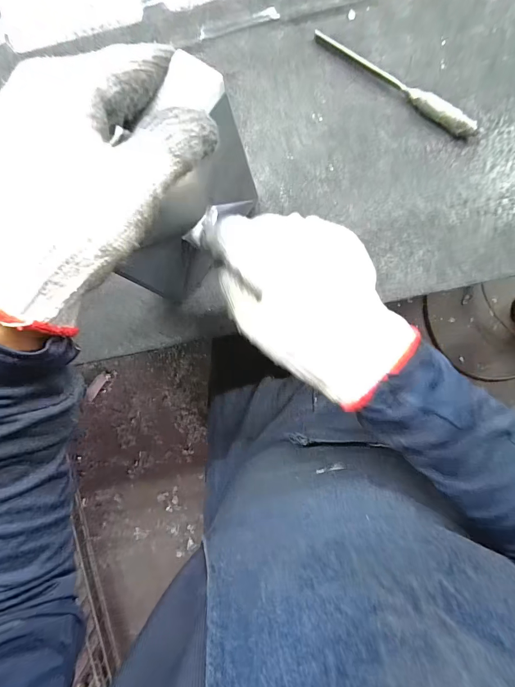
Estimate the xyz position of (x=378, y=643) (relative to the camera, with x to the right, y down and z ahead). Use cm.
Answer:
(5.0, 12.5, 13.8)

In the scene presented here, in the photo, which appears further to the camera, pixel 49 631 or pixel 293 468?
pixel 293 468

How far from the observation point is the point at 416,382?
203 millimetres

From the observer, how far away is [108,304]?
32.6cm

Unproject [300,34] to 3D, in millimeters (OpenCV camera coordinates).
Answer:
(41, -296, 317)

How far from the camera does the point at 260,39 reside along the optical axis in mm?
318

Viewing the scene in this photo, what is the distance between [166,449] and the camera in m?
1.07

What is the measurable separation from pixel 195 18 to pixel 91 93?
0.824ft

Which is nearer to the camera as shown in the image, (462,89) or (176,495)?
(462,89)

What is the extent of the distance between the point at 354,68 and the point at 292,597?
433mm

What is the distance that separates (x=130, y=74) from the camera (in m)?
0.17

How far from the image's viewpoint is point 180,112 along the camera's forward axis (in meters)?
0.17

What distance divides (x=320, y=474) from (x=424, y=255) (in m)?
0.23

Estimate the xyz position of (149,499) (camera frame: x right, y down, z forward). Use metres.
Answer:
(-0.351, 0.509, 1.082)

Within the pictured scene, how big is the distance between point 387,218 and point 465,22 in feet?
0.66

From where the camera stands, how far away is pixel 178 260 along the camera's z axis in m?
0.26

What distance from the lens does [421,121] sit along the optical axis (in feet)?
1.06

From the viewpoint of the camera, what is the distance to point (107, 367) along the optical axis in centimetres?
105.3

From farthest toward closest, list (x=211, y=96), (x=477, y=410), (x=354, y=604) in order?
(x=477, y=410)
(x=211, y=96)
(x=354, y=604)

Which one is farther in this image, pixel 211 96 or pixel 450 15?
pixel 450 15

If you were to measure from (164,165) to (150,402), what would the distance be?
3.212 feet

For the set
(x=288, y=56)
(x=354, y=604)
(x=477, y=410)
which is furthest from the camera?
(x=288, y=56)

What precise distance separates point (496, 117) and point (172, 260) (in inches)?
13.53
